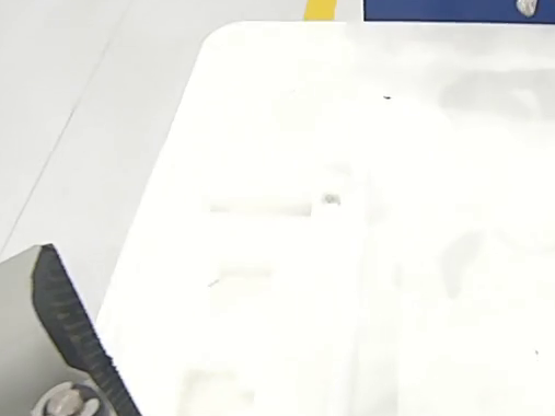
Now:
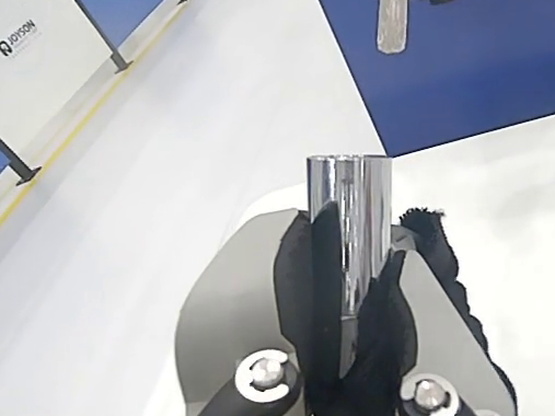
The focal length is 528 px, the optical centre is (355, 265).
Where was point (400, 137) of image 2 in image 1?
[383, 2]
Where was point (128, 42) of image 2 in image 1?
out of view
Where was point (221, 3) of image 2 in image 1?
out of view
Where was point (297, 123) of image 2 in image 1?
out of view
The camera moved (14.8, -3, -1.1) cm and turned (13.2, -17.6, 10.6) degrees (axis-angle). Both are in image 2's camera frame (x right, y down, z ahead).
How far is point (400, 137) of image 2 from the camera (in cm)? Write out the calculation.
Same point in image 1: (383, 2)
Lens distortion: small
With the camera's turn undone = (383, 2) rotated by (-13.2, 17.6, -10.6) degrees = (506, 116)
Shift in x = 506 − 400 = 106 px
Pixels from centre = 506 − 355 = 151 px
Depth = (focal length × move right − pixels from centre × move ahead) / shift = (528 × 14.8 − 151 × (-1.1)) / 106 = (7814.4 − (-166.1)) / 106 = 7980.5 / 106 = 75.3 cm
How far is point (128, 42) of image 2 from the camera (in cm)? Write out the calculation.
Same point in image 1: out of view, so can't triangulate
Estimated depth ≈ 446.9 cm
